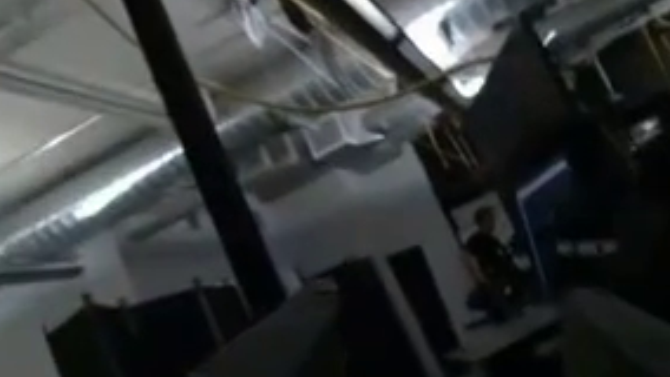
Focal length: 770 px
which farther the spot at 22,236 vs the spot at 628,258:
The spot at 22,236
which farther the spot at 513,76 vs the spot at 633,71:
The spot at 633,71
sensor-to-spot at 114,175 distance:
5.58 m
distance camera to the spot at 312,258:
5.35 m
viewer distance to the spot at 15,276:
5.63 m
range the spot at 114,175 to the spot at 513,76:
4.46 m
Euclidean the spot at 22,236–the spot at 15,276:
0.31 m
